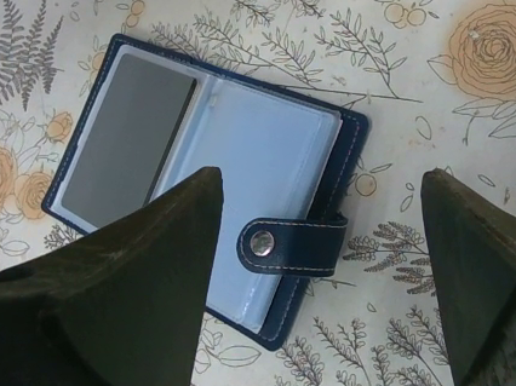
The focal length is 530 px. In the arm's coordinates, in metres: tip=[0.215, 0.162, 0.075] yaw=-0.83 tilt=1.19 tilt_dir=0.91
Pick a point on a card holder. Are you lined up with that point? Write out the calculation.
Card holder: pixel (281, 140)
Spot straight below the gripper: (392, 207)
Gap right in the image ≈ -0.045 m
Gap up in the image ≈ 0.029 m
Image right, in the arm's axes = (cos(yaw), sin(yaw)) = (cos(-0.83), sin(-0.83)) = (0.675, -0.738)
Image up, in the arm's axes = (-sin(yaw), cos(yaw)) = (0.738, 0.675)
Move = gap right * image right + gap up * image up = -0.045 * (0.675, -0.738) + 0.029 * (0.738, 0.675) = (-0.009, 0.053) m
Goal = tip + move = (0.215, 0.162) + (-0.009, 0.053) = (0.206, 0.215) m
Length of the move = sqrt((-0.009)^2 + 0.053^2) = 0.054 m
Lined up (within 0.02 m)? 0.054 >= 0.02, so no
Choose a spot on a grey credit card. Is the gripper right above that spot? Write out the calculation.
Grey credit card: pixel (149, 92)
Spot straight below the gripper: (392, 207)
Gap right in the image ≈ -0.119 m
Gap up in the image ≈ 0.061 m
Image right, in the arm's axes = (cos(yaw), sin(yaw)) = (cos(-0.83), sin(-0.83)) = (0.675, -0.738)
Image up, in the arm's axes = (-sin(yaw), cos(yaw)) = (0.738, 0.675)
Move = gap right * image right + gap up * image up = -0.119 * (0.675, -0.738) + 0.061 * (0.738, 0.675) = (-0.035, 0.129) m
Goal = tip + move = (0.215, 0.162) + (-0.035, 0.129) = (0.180, 0.291) m
Length of the move = sqrt((-0.035)^2 + 0.129^2) = 0.134 m
Lined up (within 0.02 m)? 0.134 >= 0.02, so no
